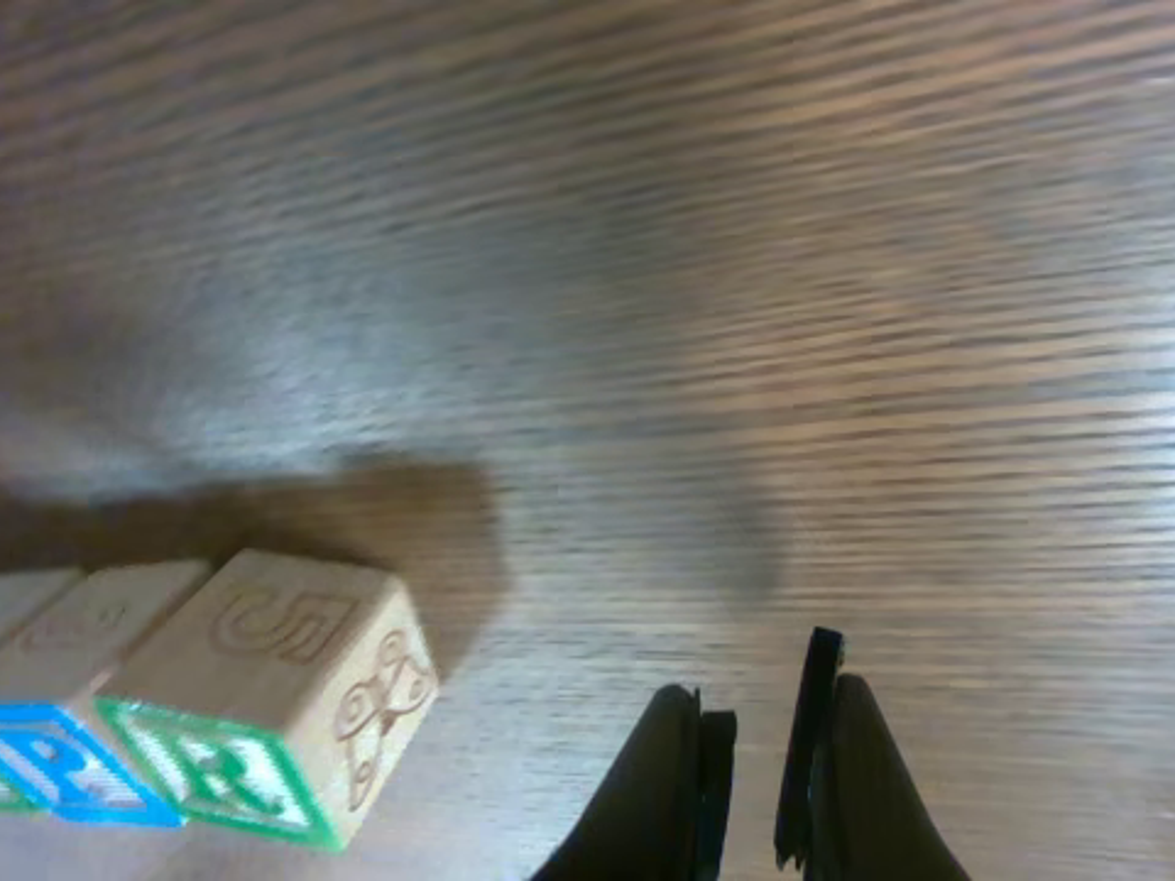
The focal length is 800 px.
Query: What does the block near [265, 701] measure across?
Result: Approximately 47 mm.
